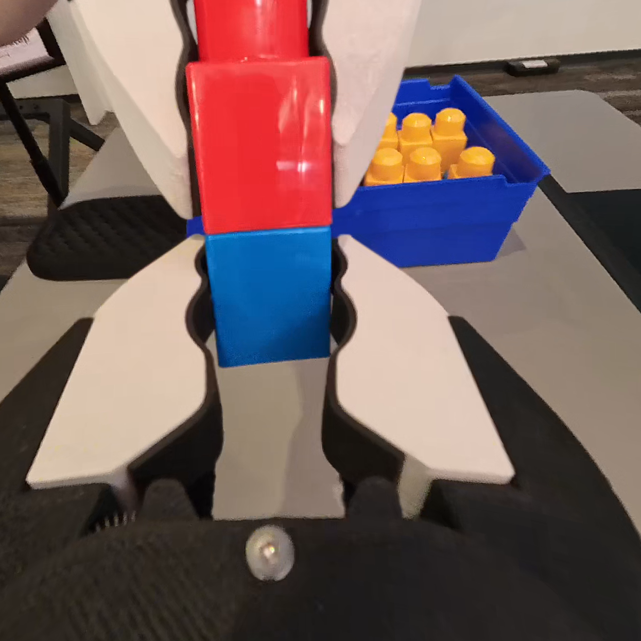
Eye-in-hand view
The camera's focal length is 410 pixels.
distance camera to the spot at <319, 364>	13 in
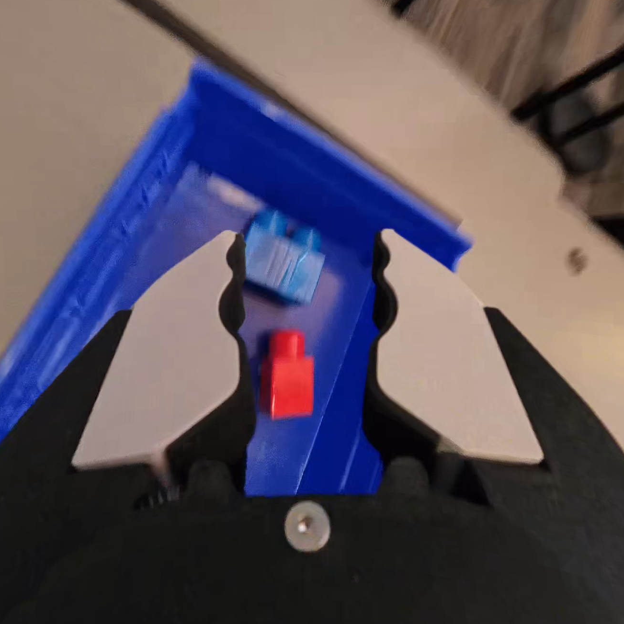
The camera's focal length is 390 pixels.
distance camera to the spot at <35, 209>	10 in
